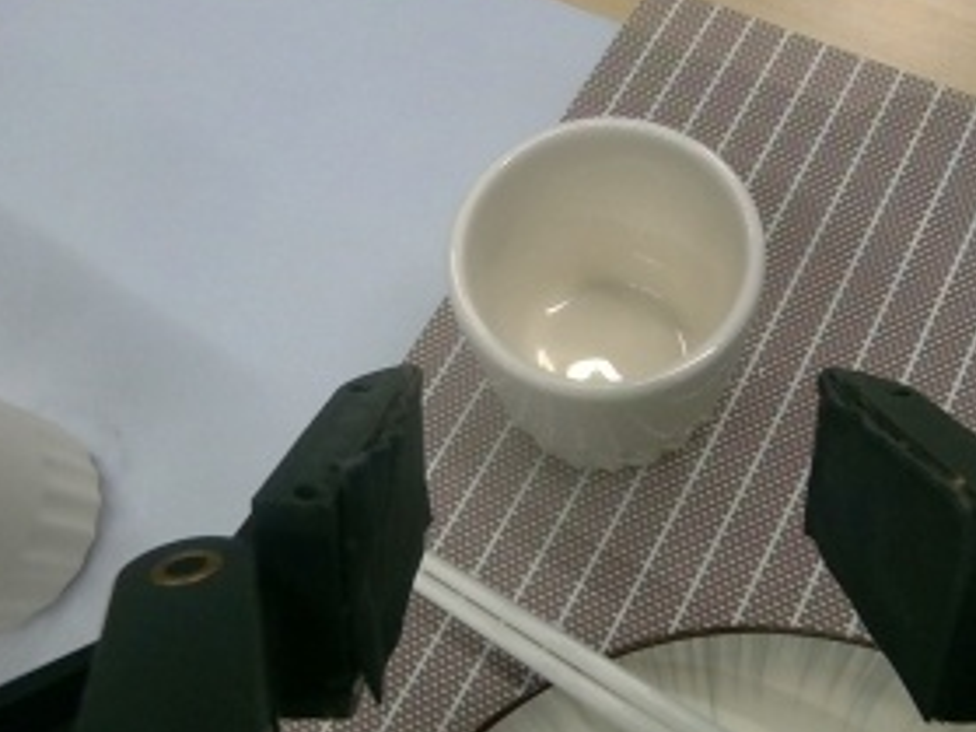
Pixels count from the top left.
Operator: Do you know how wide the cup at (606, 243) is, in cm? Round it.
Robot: Approximately 6 centimetres.
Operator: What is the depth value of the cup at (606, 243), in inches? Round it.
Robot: Approximately 8 inches.
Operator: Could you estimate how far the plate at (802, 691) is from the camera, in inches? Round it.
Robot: I'd say 7 inches.
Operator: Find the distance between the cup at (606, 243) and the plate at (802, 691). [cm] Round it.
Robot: 12 centimetres or so.
